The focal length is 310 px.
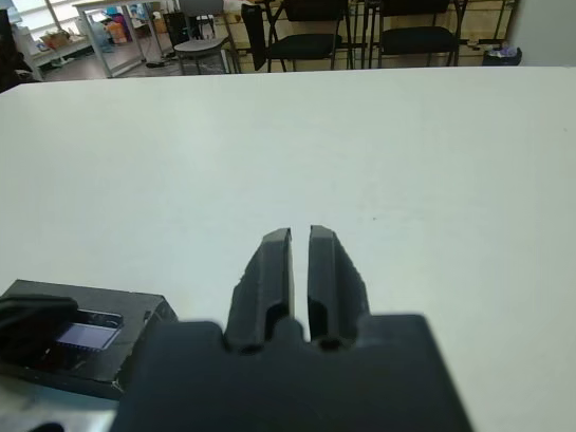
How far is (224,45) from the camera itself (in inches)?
106.18

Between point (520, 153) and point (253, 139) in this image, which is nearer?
point (520, 153)

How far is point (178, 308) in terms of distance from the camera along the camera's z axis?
20.9 centimetres

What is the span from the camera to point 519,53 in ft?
6.835

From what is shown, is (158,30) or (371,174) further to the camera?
(158,30)

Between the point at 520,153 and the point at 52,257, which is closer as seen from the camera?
the point at 52,257

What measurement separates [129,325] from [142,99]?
553mm

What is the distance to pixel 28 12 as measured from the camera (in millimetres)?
3835

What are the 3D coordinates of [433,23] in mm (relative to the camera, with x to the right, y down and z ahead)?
(1001, -1314, 2238)

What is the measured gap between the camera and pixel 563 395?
0.135 metres

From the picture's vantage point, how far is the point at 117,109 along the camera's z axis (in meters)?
0.593

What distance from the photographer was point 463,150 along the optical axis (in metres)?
0.335

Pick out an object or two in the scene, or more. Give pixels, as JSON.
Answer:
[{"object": "desk", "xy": [121, 1]}]

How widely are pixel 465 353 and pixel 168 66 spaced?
13.802ft

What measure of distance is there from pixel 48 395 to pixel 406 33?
100.32 inches

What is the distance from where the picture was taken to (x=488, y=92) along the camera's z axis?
0.454m

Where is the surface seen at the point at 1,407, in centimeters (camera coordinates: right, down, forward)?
(-16.3, 10.8, 16.9)

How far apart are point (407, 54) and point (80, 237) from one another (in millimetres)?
2313
